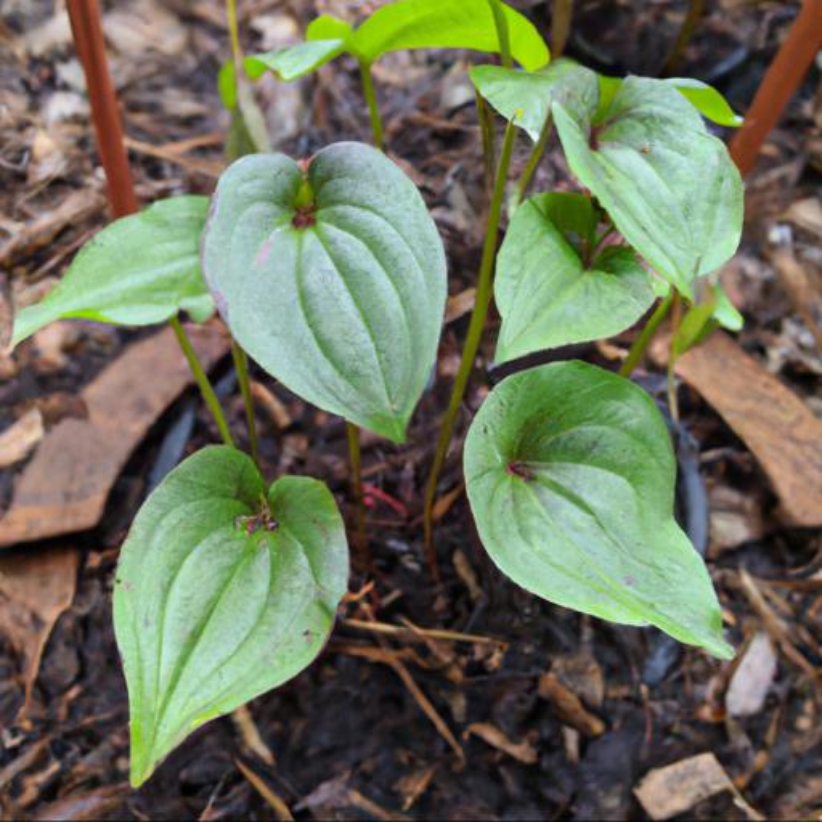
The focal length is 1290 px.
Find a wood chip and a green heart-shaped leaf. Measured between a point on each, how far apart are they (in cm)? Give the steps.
Wood chip: at (752, 678), depth ≈ 34.5 cm
Green heart-shaped leaf: at (220, 594), depth ≈ 25.7 cm
Offset across the image ≈ 13.3 cm
Depth offset = 34.5 - 25.7 = 8.8 cm
Distance = √(offset across the image² + depth offset²) = √(13.3² + 8.8²) = 15.9 cm
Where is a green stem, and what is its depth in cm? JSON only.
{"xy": [471, 344], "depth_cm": 29.0}
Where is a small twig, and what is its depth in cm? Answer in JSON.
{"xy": [421, 633], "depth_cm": 32.9}
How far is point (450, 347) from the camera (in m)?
0.37
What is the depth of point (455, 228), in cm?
37.6
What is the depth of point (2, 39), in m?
0.45
